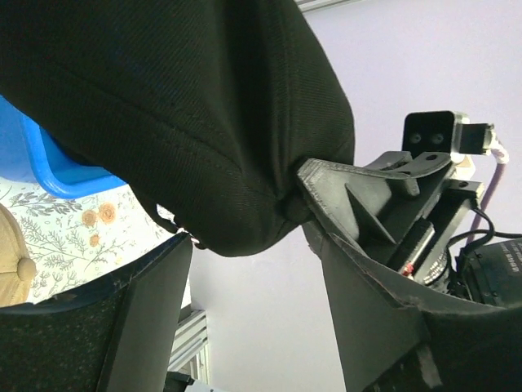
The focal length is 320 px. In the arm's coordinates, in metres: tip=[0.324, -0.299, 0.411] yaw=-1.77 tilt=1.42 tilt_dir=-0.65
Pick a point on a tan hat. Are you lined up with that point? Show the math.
Tan hat: pixel (17, 265)
Going straight down, the gripper lands at: (241, 240)
Gap right in the image ~ 0.016 m (measured in the arm's xy plane; from this camera angle, the point appears left of the landing spot)
Gap up in the image ~ -0.011 m
Image right, in the arm's axes = (cos(yaw), sin(yaw)) = (cos(-1.77), sin(-1.77)) = (-0.198, -0.980)
Image up, in the arm's axes = (-sin(yaw), cos(yaw)) = (0.980, -0.198)
Move = gap right * image right + gap up * image up = 0.016 * (-0.198, -0.980) + (-0.011) * (0.980, -0.198) = (-0.014, -0.014) m
Target = tip + move = (0.324, -0.299) + (-0.014, -0.014) = (0.310, -0.313) m
Length of the move = sqrt((-0.014)**2 + (-0.014)**2) = 0.01980 m
Lined up (within 0.02 m)? 0.01980 < 0.02, so yes
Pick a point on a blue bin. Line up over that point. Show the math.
Blue bin: pixel (31, 158)
Going straight down, the gripper lands at: (241, 240)
Gap right in the image ~ 0.077 m (measured in the arm's xy plane; from this camera angle, the point appears left of the landing spot)
Gap up in the image ~ 0.101 m
Image right, in the arm's axes = (cos(yaw), sin(yaw)) = (cos(-1.77), sin(-1.77)) = (-0.198, -0.980)
Image up, in the arm's axes = (-sin(yaw), cos(yaw)) = (0.980, -0.198)
Move = gap right * image right + gap up * image up = 0.077 * (-0.198, -0.980) + 0.101 * (0.980, -0.198) = (0.084, -0.095) m
Target = tip + move = (0.324, -0.299) + (0.084, -0.095) = (0.408, -0.394) m
Length of the move = sqrt(0.084**2 + (-0.095)**2) = 0.127 m
Already lined up (within 0.02 m)? 0.127 >= 0.02, so no
